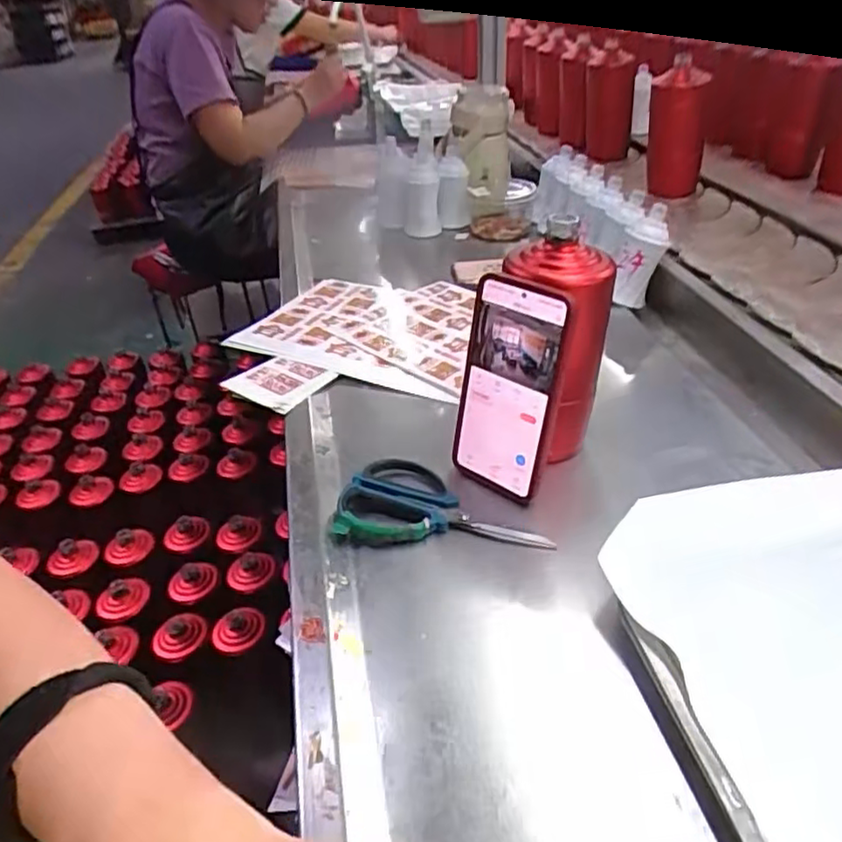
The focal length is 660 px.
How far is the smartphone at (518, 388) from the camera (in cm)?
51.3
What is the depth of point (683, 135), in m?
1.047
